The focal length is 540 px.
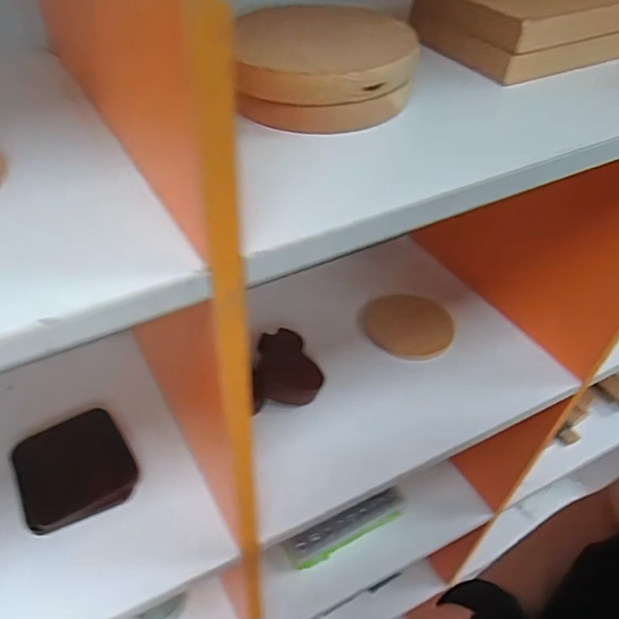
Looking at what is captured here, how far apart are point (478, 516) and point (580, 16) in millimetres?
651

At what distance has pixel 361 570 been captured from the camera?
28.87 inches

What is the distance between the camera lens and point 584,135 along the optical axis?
1.280 ft

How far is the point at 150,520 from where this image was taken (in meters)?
0.45

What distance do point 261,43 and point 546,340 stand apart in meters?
0.43

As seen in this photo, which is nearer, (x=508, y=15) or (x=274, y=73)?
(x=274, y=73)

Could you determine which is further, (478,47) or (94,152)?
(478,47)

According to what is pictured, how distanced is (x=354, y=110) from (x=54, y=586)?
41.4cm

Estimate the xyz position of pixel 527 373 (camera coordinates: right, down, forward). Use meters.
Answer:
(0.236, 0.073, 0.610)

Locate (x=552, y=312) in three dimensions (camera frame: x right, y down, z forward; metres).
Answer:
(0.240, 0.006, 0.566)

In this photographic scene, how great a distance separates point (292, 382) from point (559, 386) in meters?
0.29

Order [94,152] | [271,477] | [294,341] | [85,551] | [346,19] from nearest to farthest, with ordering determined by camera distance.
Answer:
1. [94,152]
2. [346,19]
3. [85,551]
4. [271,477]
5. [294,341]

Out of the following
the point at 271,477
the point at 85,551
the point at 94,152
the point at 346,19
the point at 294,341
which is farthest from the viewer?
the point at 294,341

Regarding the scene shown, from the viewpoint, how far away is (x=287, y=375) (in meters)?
0.54

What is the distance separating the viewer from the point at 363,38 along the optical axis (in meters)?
0.34

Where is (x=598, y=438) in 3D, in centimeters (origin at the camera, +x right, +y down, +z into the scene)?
(46.8, 21.5, 90.6)

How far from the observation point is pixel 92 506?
0.45 metres

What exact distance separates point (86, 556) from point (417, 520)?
50.2 centimetres

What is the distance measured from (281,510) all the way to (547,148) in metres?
0.38

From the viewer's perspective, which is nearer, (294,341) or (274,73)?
(274,73)

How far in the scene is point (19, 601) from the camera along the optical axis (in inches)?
15.45

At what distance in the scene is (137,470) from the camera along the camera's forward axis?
0.47 meters

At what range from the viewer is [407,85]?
32.8 centimetres
